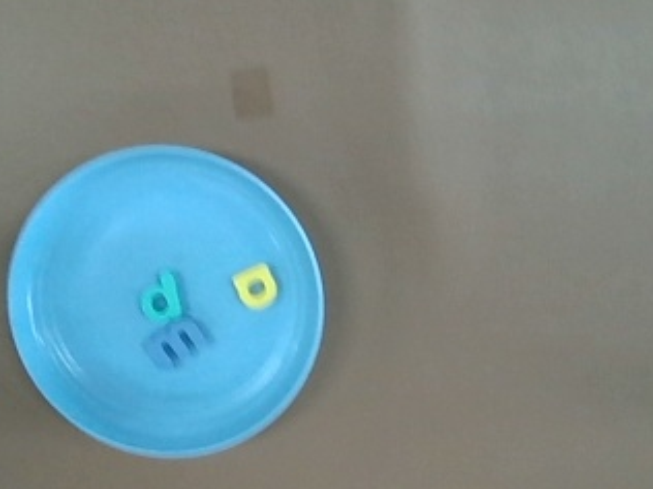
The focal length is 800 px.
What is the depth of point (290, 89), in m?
0.494
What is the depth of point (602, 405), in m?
0.532
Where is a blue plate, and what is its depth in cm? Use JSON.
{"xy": [166, 287], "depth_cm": 51.4}
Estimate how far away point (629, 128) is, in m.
0.493
